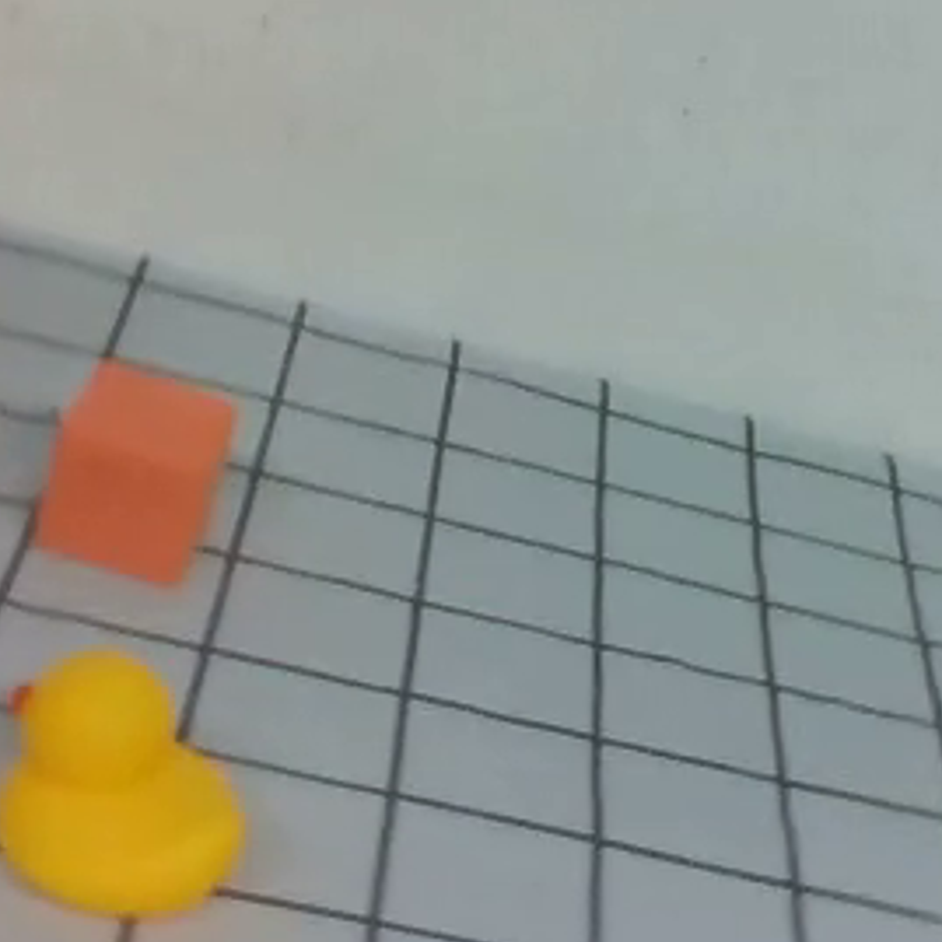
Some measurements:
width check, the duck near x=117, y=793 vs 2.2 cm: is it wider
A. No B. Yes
B. Yes
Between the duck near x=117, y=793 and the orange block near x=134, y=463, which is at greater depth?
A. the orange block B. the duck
A. the orange block
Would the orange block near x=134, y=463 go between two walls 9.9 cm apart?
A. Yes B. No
A. Yes
